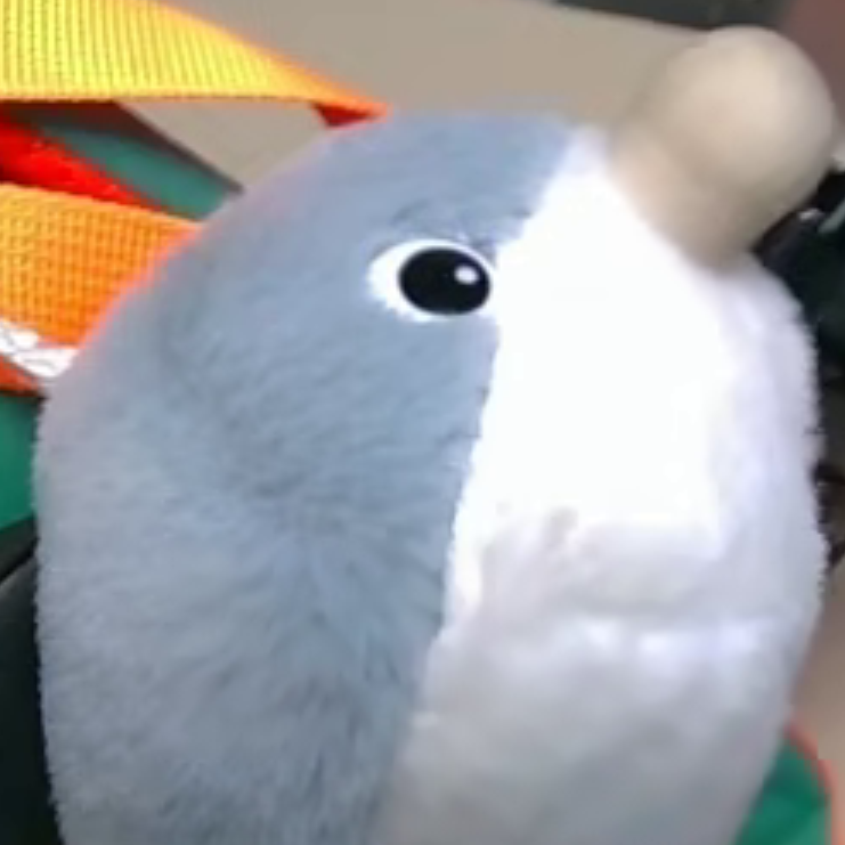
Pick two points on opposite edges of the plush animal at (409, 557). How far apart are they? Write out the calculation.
True size ≈ 5.7 cm
Edges: (40, 549), (823, 566)
Apparent size = √((823 − 40)² + (566 − 549)²) = 783 px
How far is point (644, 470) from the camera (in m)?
0.090
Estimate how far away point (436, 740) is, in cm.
8.9
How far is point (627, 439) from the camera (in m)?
0.090
